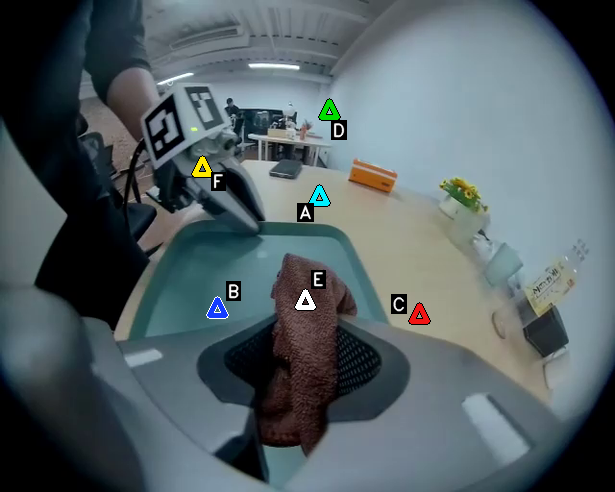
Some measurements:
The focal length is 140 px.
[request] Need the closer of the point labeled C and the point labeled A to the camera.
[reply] The point labeled C.
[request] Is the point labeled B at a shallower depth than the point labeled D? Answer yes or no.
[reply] Yes.
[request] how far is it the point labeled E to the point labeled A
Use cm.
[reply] 30.1 cm.
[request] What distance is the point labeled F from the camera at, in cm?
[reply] 12.6 cm.
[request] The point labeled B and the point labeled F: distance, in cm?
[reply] 14.8 cm.
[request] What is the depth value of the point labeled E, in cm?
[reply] 7.1 cm.
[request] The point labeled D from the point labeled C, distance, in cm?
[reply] 399.5 cm.
